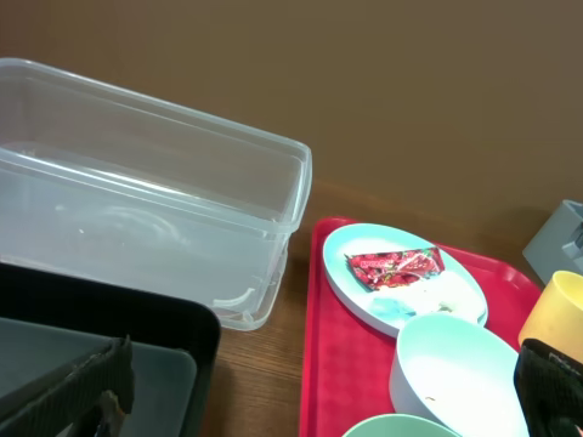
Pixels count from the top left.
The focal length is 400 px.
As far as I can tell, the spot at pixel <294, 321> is 346 mm from the camera.
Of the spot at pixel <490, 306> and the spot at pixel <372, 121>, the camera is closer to the spot at pixel <490, 306>.
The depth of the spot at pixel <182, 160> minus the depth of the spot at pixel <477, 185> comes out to -158 mm.
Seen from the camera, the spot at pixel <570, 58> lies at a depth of 495 mm.
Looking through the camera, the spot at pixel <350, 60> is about 534 mm away.
